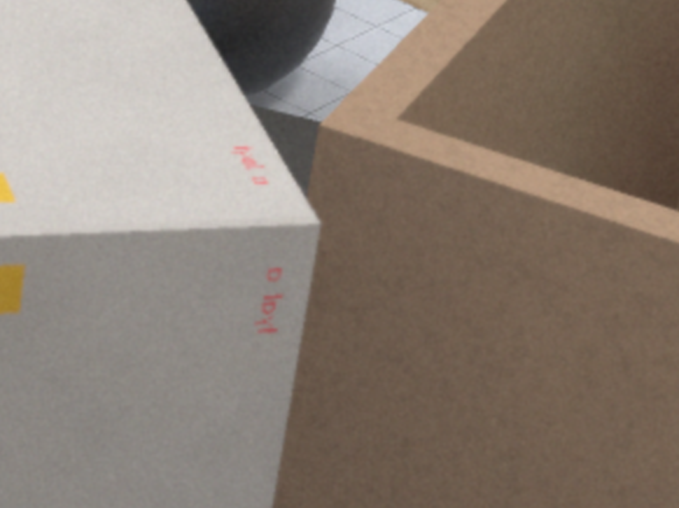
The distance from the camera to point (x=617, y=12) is 60.0cm.
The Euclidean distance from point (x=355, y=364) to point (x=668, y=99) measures 24.7cm.
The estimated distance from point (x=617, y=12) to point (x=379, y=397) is 15.9cm.
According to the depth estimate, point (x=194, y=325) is 40.2cm from the camera.
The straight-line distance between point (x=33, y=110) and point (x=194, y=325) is 4.1cm.
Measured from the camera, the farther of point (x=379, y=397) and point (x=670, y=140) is point (x=670, y=140).
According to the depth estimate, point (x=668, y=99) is 69.6cm from the camera.
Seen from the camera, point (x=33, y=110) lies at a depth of 41.4cm.
